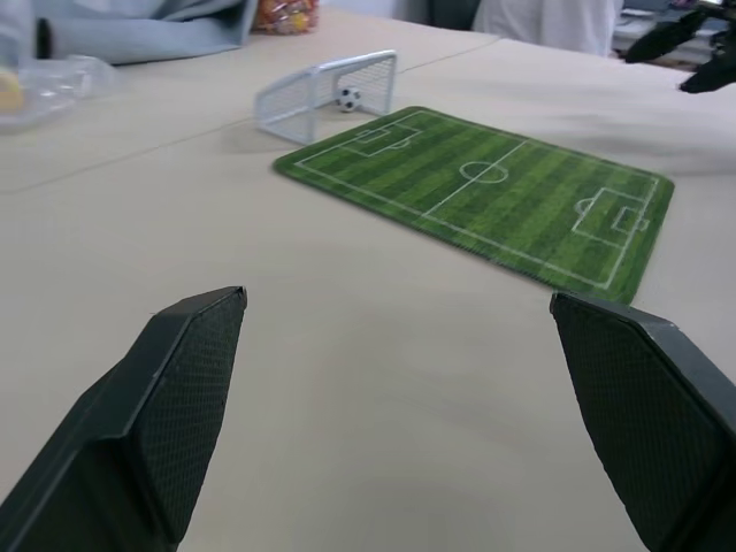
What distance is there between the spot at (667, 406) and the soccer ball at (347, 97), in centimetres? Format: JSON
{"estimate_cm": 38.2}

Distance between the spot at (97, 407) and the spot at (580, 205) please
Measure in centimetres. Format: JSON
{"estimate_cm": 29.0}

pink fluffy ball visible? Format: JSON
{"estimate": false}

